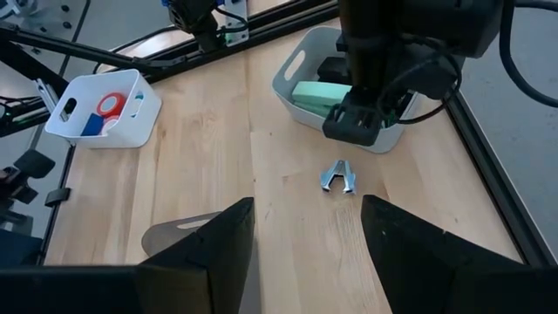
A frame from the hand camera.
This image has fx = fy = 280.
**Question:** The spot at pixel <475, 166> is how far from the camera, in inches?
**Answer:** 14.1 inches, roughly.

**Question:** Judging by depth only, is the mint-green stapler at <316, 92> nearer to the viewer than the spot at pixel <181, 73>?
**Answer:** Yes

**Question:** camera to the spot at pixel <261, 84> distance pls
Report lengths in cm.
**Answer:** 54.1 centimeters, roughly.

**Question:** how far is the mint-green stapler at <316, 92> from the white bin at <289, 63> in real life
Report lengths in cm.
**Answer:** Roughly 6.1 centimeters.

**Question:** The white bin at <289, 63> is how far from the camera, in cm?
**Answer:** It's 43.5 centimeters away.

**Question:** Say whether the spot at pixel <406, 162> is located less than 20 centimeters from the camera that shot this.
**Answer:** No

